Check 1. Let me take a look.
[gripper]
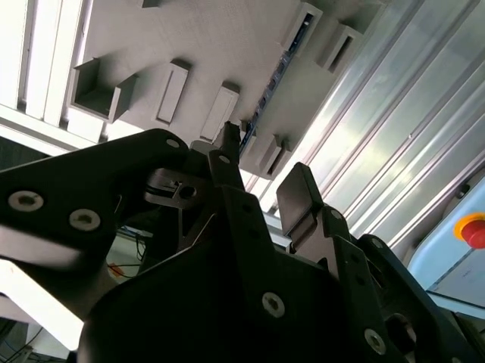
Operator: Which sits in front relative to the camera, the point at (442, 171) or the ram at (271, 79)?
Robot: the ram at (271, 79)
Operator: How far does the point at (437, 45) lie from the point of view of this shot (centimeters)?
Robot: roughly 25.3 cm
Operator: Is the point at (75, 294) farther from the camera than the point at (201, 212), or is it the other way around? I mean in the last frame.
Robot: the point at (201, 212)
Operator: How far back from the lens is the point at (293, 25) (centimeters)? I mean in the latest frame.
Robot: roughly 23.6 cm
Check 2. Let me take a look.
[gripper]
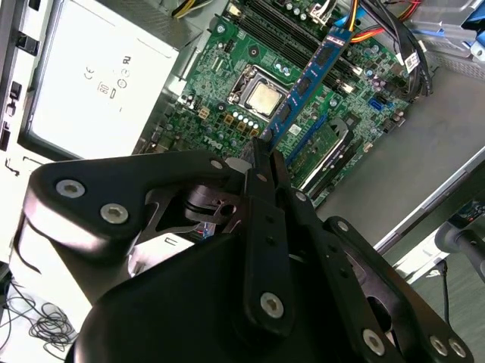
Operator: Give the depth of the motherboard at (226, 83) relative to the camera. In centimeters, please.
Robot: roughly 35.2 cm
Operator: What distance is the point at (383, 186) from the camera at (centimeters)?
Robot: roughly 33.7 cm
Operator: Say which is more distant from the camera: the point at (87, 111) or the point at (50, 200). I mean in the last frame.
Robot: the point at (87, 111)
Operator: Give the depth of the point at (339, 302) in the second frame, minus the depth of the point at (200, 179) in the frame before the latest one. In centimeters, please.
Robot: -3.2 cm
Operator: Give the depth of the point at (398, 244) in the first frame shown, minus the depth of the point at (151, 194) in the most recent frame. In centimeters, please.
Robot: 28.1 cm
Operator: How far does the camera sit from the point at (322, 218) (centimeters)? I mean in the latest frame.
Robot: roughly 42.0 cm
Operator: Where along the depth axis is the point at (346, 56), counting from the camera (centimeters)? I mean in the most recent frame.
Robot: roughly 33.4 cm
